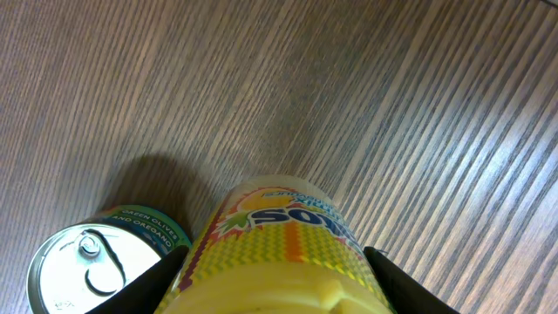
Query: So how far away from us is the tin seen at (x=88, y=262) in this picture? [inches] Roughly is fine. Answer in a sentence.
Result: Relative to the camera, the tin seen at (x=88, y=262) sits at a depth of 5 in.
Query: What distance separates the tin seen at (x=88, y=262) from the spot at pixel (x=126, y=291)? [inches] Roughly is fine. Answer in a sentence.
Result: The distance separating the tin seen at (x=88, y=262) and the spot at pixel (x=126, y=291) is roughly 4 in.
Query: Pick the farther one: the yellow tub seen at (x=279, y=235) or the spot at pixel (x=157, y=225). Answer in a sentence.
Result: Comparing how far the yellow tub seen at (x=279, y=235) and the spot at pixel (x=157, y=225) are from the camera, the farther is the spot at pixel (x=157, y=225).
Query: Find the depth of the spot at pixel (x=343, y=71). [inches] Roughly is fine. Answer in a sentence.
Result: The camera is separated from the spot at pixel (x=343, y=71) by 6 in.
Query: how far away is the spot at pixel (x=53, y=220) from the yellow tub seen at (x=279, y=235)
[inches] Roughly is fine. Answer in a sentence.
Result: The actual distance between the yellow tub seen at (x=279, y=235) and the spot at pixel (x=53, y=220) is close to 7 in.
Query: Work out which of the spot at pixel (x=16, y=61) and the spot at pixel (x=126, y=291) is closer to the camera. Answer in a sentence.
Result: Of the spot at pixel (x=16, y=61) and the spot at pixel (x=126, y=291), the lower depth value goes to the spot at pixel (x=126, y=291).
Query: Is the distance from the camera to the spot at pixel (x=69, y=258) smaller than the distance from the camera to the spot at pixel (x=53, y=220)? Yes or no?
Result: Yes
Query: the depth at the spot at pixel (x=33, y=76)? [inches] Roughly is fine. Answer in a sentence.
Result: The spot at pixel (x=33, y=76) lies at roughly 6 in from the camera.
